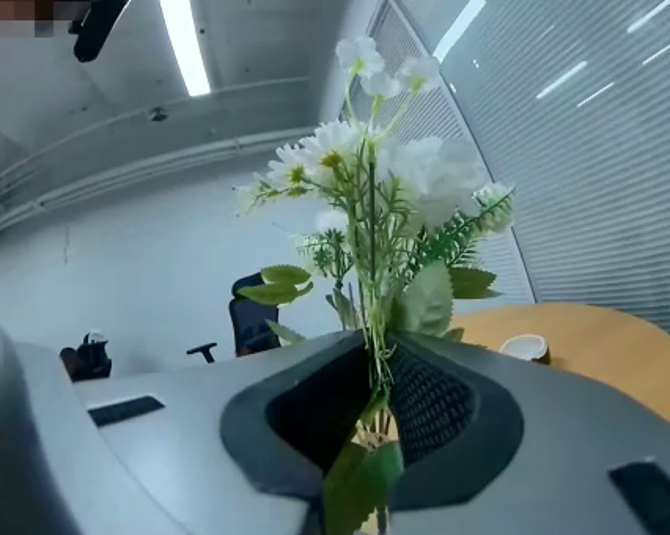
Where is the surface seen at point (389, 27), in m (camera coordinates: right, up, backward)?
(0.239, 1.270, -0.848)

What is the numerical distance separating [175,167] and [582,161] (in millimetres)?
3399

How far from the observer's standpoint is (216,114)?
8.436ft

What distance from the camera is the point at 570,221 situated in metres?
0.494

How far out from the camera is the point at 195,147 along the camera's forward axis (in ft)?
7.654

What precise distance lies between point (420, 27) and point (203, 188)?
2.945 metres

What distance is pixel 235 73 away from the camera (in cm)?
222.1

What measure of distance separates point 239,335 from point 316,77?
8.472 ft

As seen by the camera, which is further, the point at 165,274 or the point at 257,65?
the point at 165,274

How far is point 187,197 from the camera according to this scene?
9.095 feet

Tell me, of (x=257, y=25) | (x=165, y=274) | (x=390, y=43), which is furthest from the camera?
(x=165, y=274)

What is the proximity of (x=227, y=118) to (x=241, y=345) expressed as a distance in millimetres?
2634

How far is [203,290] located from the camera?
2.742 m

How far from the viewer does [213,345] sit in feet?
5.620

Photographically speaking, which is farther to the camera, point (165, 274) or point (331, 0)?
point (165, 274)

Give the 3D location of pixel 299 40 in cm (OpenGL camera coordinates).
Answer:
(-51.2, 243.0, -190.0)

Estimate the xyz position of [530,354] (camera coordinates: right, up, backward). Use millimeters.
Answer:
(330, -172, -333)

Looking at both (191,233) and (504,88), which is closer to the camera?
(504,88)

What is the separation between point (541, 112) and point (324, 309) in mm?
2656

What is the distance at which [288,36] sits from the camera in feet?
6.030

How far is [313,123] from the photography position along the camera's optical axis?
8.602ft

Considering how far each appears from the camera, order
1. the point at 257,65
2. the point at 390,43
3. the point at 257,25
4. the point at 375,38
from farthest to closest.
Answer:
the point at 257,65 → the point at 257,25 → the point at 375,38 → the point at 390,43

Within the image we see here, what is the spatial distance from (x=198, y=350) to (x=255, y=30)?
2923 mm
